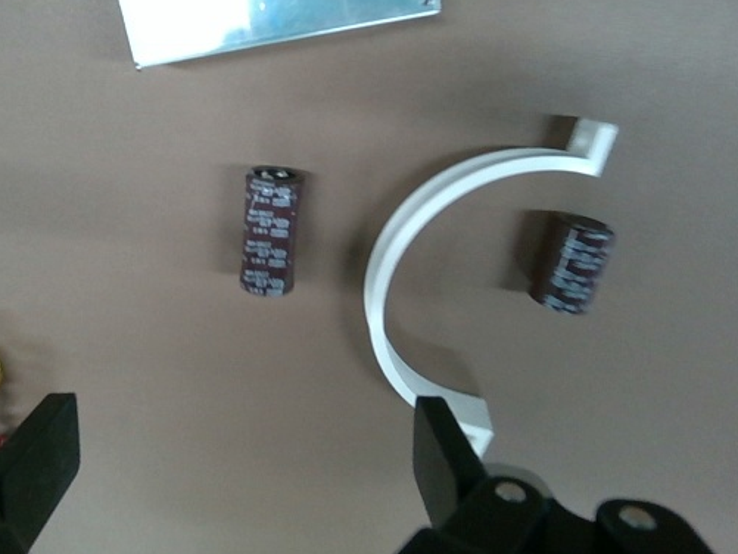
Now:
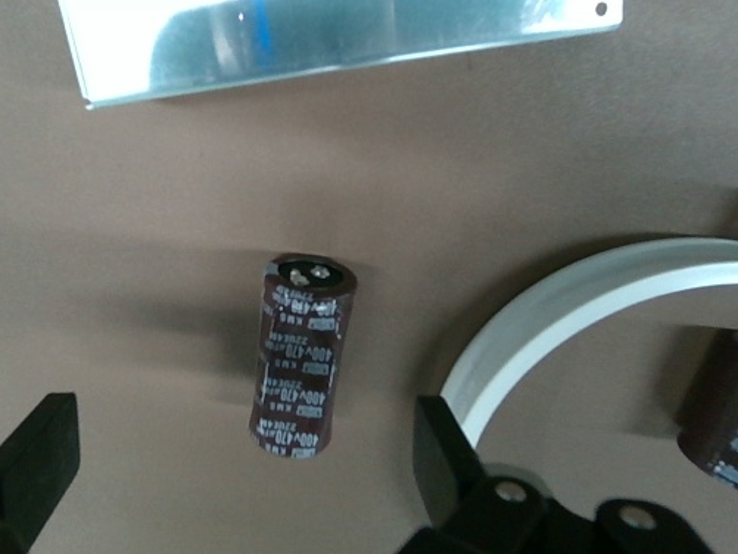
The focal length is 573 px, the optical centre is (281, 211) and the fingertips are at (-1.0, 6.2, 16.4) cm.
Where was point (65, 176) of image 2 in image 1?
[117, 118]
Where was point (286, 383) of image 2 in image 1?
[261, 244]
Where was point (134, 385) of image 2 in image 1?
[163, 262]
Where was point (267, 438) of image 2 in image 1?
[250, 283]
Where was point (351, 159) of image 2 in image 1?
[299, 101]
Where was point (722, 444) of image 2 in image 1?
[546, 282]
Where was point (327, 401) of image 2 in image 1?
[289, 256]
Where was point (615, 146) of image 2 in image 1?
[463, 89]
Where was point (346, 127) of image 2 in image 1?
[295, 79]
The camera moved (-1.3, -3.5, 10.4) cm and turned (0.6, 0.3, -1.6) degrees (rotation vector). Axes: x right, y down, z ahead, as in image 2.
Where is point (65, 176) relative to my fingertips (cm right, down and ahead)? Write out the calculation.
In image 1: (117, 118)
Lens distortion: small
Corrected for the turn = (117, 118) rotated by (-0.6, -0.3, 1.6) degrees = (117, 119)
Disparity in y = 119 - 176 = -57 px
Pixels from centre = 119 - 211 = -92 px
Depth = (focal length · move down - pixels from centre · move ahead) / disparity = (573 · (-3.5) - (-92) · 10.4) / (-57) = (-2005.5 - (-956.8)) / (-57) = -1048.7 / (-57) = 18.4 cm
Right of the camera = (x - centre x) · depth / focal length = (65 - 281) · 18.4 / 573 = -6.9 cm
Down from the camera = (y - centre y) · depth / focal length = (176 - 211) · 18.4 / 573 = -1.1 cm
Offset = (right, down, depth) - fingertips = (-6.9, -1.1, 18.4) - (-1.0, 6.2, 16.4) = (-5.9, -7.3, 2.0) cm
Would the fingertips close on that exact spot? no
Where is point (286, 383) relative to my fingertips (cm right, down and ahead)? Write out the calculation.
In image 1: (261, 244)
Lens distortion: small
Corrected for the turn = (261, 244) rotated by (-0.6, -0.3, 1.6) degrees = (257, 249)
Disparity in y = 249 - 383 = -134 px
Pixels from centre = 249 - 211 = 38 px
Depth = (focal length · move down - pixels from centre · move ahead) / disparity = (573 · (-3.5) - 38 · 10.4) / (-134) = (-2005.5 - 395.2) / (-134) = -2400.7 / (-134) = 17.9 cm
Right of the camera = (x - centre x) · depth / focal length = (286 - 281) · 17.9 / 573 = 0.2 cm
Down from the camera = (y - centre y) · depth / focal length = (383 - 211) · 17.9 / 573 = 5.4 cm
Offset = (right, down, depth) - fingertips = (0.2, 5.4, 17.9) - (-1.0, 6.2, 16.4) = (1.2, -0.8, 1.5) cm
Would the fingertips close on that exact spot? no
